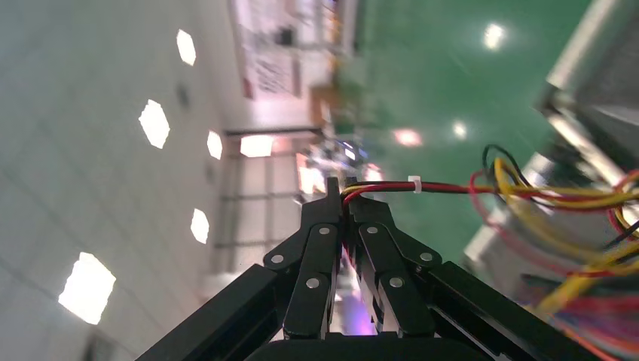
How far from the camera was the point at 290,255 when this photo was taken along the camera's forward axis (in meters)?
0.107
